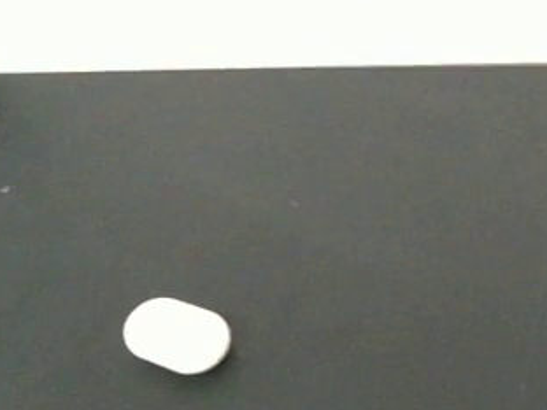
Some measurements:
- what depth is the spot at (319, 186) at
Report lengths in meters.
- 0.54 meters
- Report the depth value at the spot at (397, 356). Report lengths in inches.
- 15 inches
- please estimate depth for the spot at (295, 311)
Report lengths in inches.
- 17 inches
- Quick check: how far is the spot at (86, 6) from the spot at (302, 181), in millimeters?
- 363 millimeters
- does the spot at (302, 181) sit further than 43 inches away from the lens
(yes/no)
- No
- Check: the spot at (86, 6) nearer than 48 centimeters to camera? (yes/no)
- No
